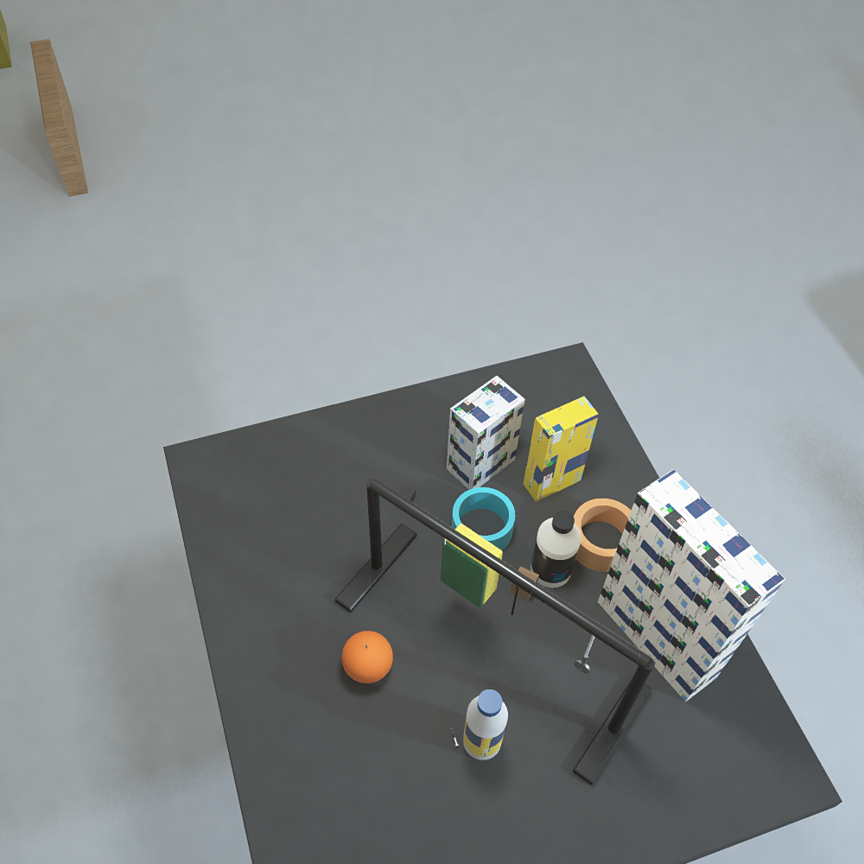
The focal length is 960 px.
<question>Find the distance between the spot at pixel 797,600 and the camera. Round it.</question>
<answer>2.2 m</answer>
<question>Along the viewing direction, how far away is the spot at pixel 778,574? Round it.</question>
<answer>1.1 m</answer>
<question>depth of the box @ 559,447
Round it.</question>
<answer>1.4 m</answer>
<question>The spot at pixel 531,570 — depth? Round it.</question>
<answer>1.4 m</answer>
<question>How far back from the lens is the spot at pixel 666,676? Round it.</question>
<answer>1.3 m</answer>
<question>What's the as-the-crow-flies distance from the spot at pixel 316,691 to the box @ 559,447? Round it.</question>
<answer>0.5 m</answer>
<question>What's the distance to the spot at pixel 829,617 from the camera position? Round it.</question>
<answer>2.2 m</answer>
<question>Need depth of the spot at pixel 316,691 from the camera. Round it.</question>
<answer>1.3 m</answer>
